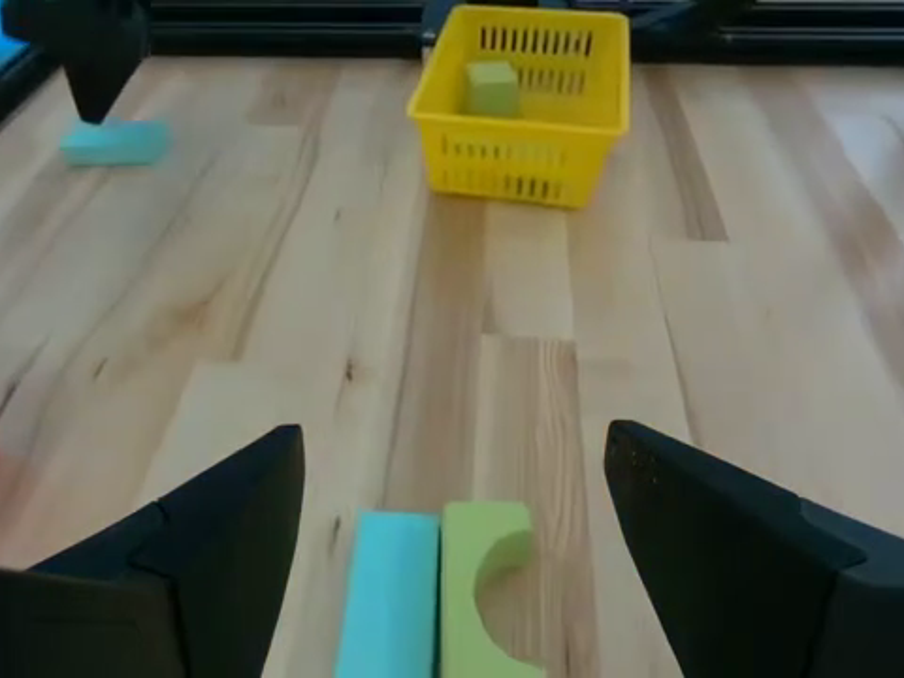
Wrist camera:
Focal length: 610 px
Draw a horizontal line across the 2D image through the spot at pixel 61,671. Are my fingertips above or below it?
The fingertips appear above the spot at pixel 61,671 in the 2D image.
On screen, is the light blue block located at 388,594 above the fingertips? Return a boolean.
False.
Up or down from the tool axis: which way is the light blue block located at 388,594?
You'd move down.
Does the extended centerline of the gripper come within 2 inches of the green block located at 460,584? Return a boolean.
false
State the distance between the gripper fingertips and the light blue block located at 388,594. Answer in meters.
Looks like 0.107 meters.
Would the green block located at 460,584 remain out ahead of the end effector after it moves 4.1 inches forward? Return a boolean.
false
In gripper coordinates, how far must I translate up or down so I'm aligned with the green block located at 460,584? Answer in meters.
Shift 0.075 meters down.
